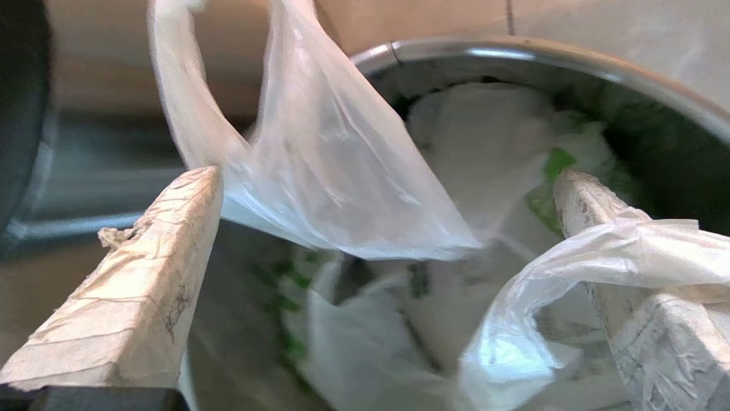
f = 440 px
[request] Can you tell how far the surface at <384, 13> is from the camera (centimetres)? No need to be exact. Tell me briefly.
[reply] Looks like 42cm.
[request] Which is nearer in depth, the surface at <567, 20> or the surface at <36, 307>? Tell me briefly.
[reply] The surface at <567, 20>, it seems.
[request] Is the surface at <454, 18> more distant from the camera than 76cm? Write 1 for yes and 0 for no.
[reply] 0
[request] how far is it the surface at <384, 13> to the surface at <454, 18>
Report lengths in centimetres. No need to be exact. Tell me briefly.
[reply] The distance is about 7cm.
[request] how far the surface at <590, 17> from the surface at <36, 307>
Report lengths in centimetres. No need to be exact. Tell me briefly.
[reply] It comes to 76cm.
